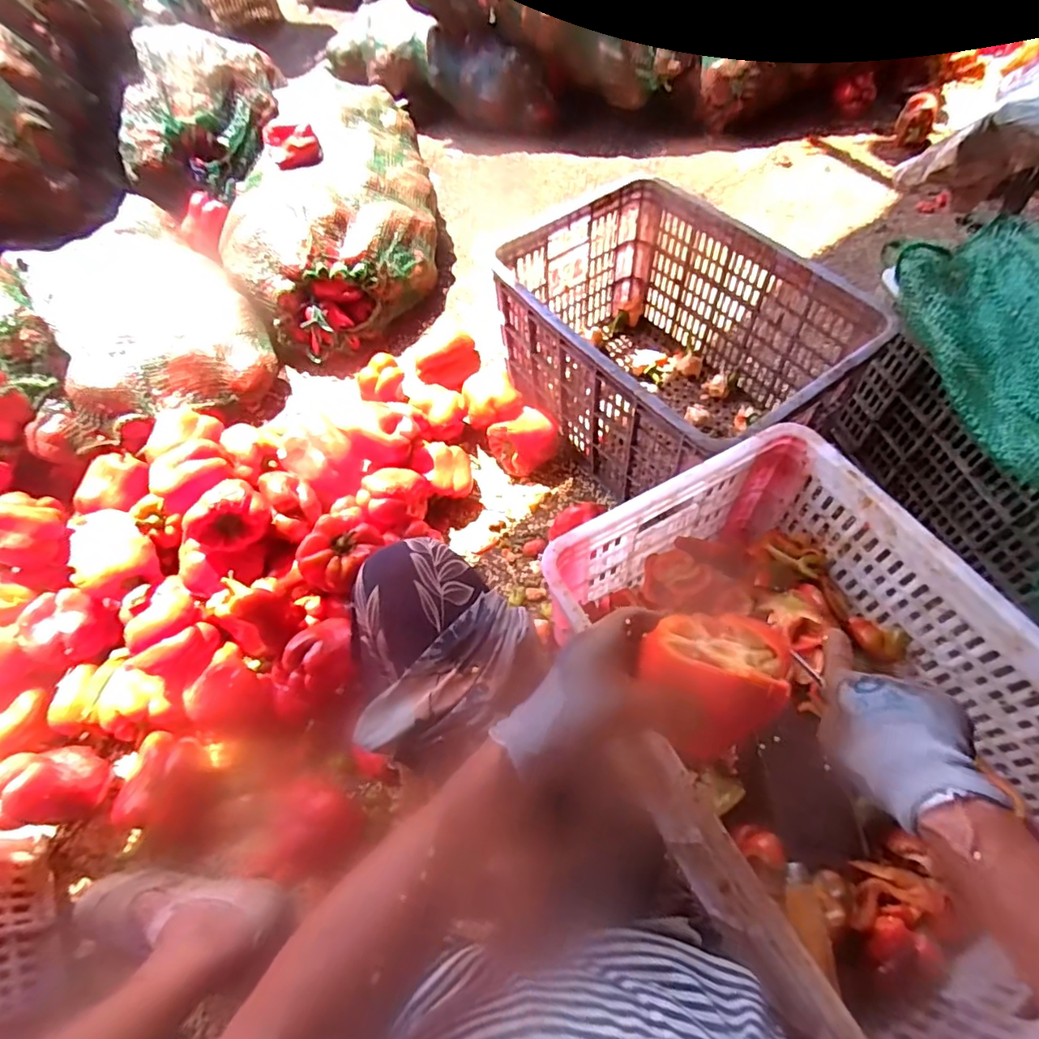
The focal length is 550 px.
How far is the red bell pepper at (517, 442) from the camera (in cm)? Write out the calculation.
Opposite edges: (496, 462), (556, 423)
Actual size ≈ 12.5 cm
Size in the image = √((556 - 496)² + (462 - 423)²) = 72 px
Distance = focal length · actual size / size in the image = 550 · 12.5 / 72 = 95.5 cm
